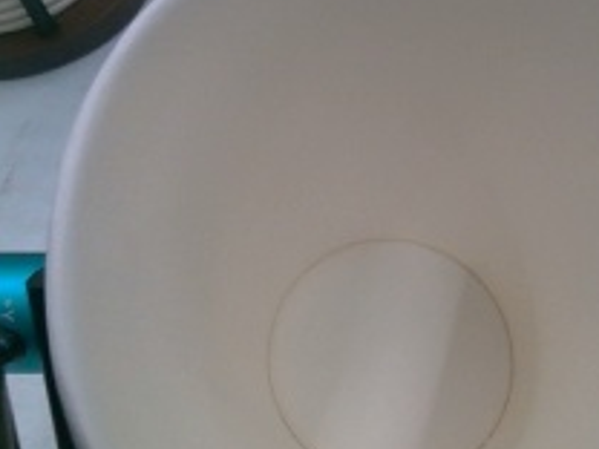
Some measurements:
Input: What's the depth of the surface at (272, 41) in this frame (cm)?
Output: Maybe 9.6 cm.
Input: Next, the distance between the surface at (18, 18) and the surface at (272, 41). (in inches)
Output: Roughly 6.6 in in a straight line.
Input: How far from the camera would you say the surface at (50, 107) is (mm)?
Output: Maybe 227 mm.
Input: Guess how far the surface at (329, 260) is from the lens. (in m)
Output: 0.162 m.
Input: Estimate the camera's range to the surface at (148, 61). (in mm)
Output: That's 83 mm.
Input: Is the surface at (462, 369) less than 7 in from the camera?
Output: Yep.
